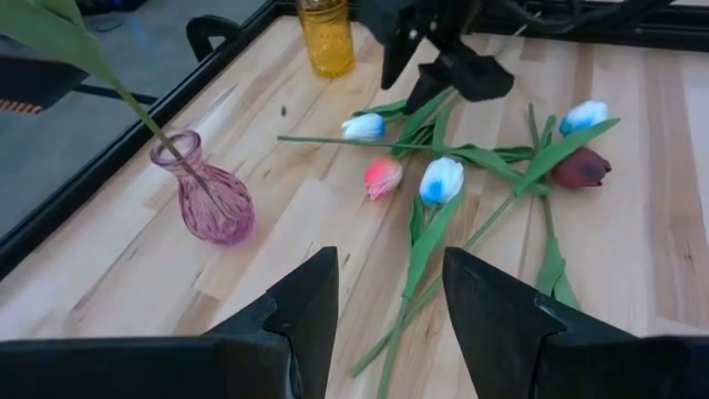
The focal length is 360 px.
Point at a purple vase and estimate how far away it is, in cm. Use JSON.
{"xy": [217, 216], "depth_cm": 29.9}
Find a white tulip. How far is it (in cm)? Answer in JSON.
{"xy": [441, 182], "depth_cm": 31.8}
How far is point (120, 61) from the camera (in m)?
2.398
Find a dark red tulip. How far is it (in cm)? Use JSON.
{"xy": [579, 172], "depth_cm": 31.1}
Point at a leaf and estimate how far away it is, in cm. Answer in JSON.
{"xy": [427, 243], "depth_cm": 29.7}
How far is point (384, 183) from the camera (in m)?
0.334
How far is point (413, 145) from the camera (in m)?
0.375
